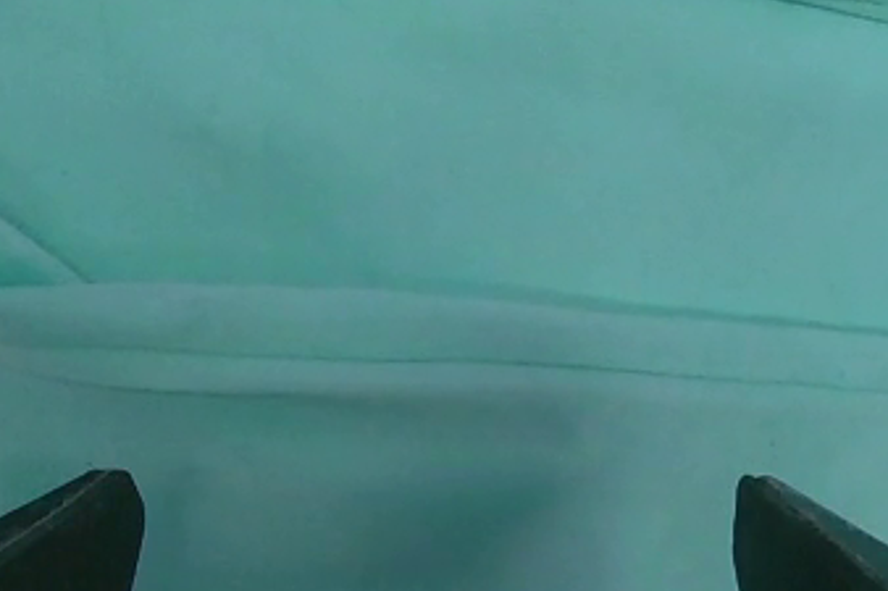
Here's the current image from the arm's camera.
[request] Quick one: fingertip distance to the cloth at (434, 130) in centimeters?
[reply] around 7.5 centimetres
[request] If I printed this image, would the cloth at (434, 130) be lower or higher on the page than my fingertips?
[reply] higher
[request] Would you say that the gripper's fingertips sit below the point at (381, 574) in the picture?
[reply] no
